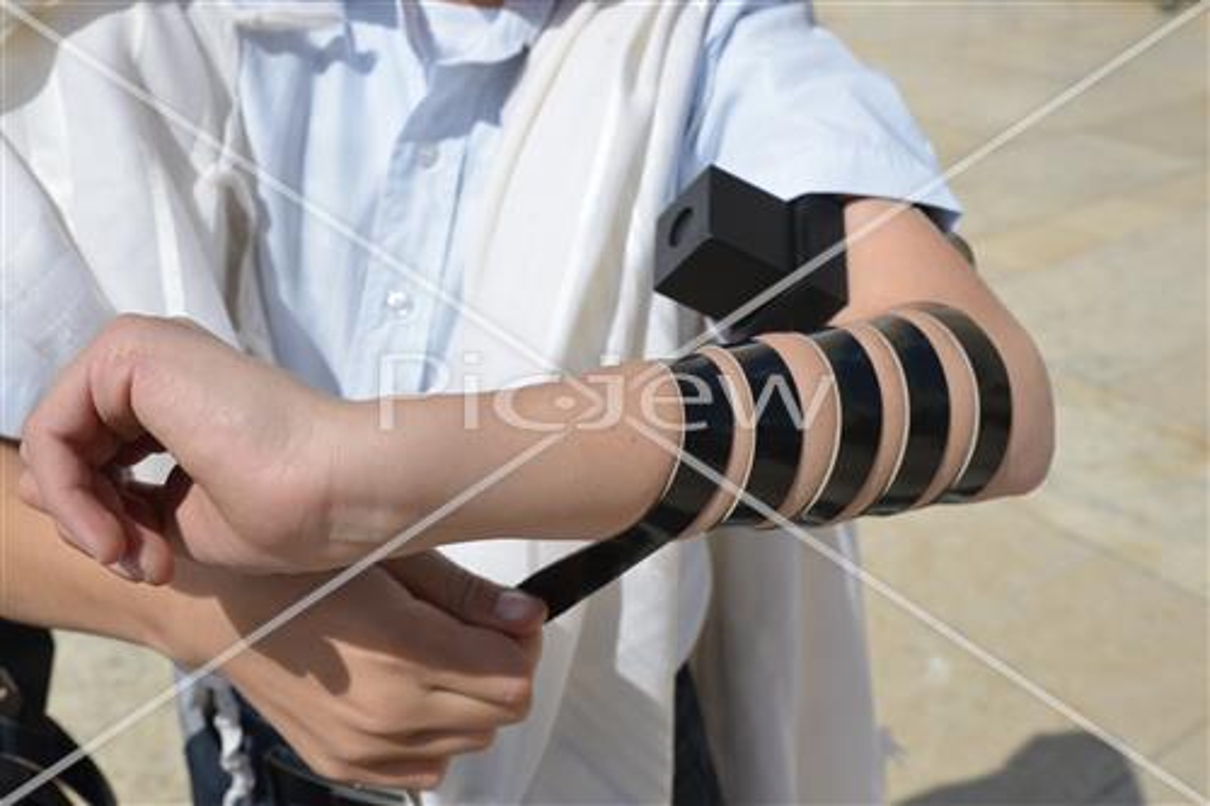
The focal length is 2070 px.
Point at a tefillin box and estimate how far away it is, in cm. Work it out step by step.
Position in the image: (753, 255)
Endpoints: (659, 233), (845, 279)
Size in the image = √((845 - 659)² + (279 - 233)²) = 192 px
True size ≈ 6.5 cm
Distance = focal length × true size / size in the image = 2070 × 6.5 / 192 = 70.1 cm
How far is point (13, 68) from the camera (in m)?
0.73
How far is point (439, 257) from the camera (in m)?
0.77
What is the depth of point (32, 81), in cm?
72.9
